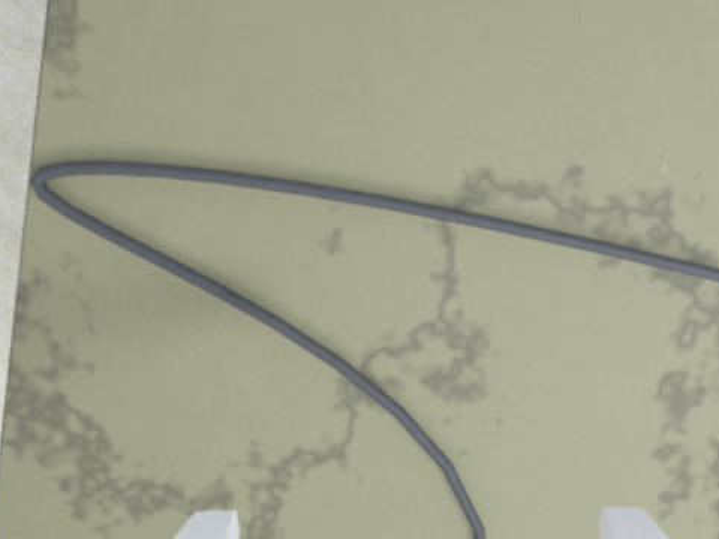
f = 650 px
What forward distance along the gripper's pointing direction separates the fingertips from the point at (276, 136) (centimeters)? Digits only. 13.1
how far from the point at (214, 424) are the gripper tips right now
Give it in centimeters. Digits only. 15.3
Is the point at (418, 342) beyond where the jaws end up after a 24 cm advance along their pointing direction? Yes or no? No
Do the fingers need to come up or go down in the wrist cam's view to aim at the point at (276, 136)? up
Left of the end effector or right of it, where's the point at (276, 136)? left
